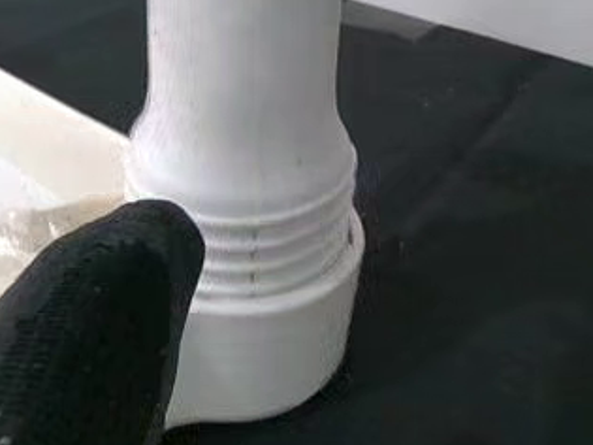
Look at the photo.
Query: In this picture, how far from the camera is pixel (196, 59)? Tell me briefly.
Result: It's about 5.7in away.
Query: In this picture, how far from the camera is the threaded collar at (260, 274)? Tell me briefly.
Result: It's about 6.5in away.
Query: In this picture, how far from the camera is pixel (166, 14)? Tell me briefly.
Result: It's about 5.6in away.
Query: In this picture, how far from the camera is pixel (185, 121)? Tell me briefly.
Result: It's about 6.0in away.
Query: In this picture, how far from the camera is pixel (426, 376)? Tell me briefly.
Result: It's about 8.5in away.
